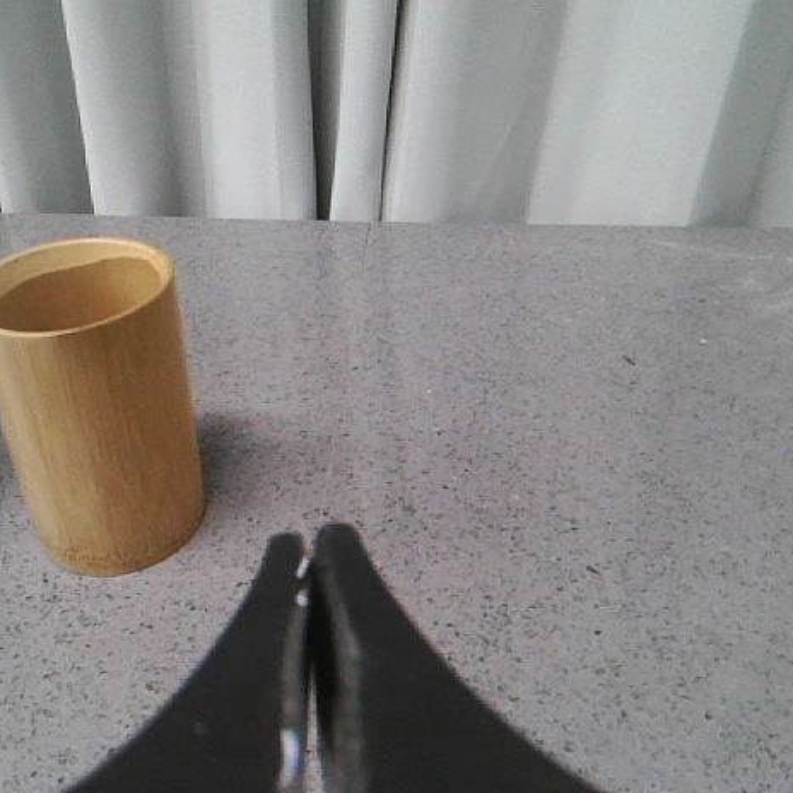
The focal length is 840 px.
If the bamboo cup swapped spots with whatever lies at the centre of the frame, would the bamboo cup head right or left? right
Suppose two grippers wait at opposite side edges of the image. Which one, left or right, has the shorter reach to the bamboo cup? left
